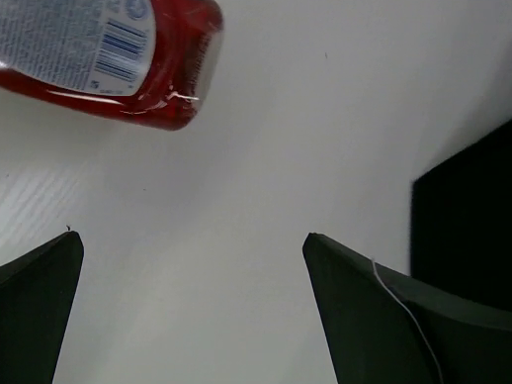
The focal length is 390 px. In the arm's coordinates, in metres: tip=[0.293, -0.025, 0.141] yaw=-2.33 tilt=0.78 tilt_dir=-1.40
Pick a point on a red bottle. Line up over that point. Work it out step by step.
Red bottle: at (105, 35)
Going straight down, the gripper lands at: (95, 176)
Error right in the image ≈ -0.003 m
Error up in the image ≈ 0.085 m
Image right, in the arm's axes = (cos(yaw), sin(yaw)) = (cos(-2.33), sin(-2.33)) = (-0.688, -0.725)
Image up, in the arm's axes = (-sin(yaw), cos(yaw)) = (0.725, -0.688)
Move = error right × image right + error up × image up = -0.003 × (-0.688, -0.725) + 0.085 × (0.725, -0.688) = (0.064, -0.056) m
New position = tip + move = (0.293, -0.025) + (0.064, -0.056) = (0.357, -0.081) m
Distance to move = √(0.064² + (-0.056)²) = 0.085 m
Already lined up (within 0.02 m)? 0.085 ≥ 0.02, so no
